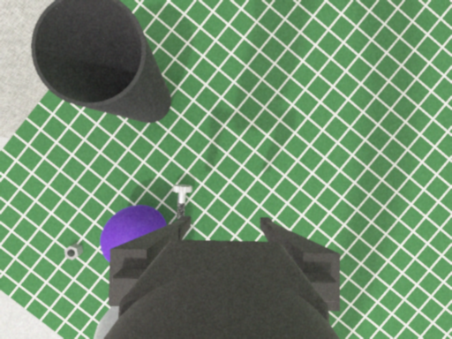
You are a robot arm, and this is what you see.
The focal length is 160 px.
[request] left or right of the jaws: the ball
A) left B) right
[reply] A) left
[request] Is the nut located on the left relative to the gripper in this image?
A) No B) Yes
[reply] B) Yes
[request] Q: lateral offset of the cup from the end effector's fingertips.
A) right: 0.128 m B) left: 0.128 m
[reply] B) left: 0.128 m
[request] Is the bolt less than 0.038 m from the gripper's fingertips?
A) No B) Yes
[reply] A) No
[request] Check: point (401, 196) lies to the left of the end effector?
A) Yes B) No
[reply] B) No
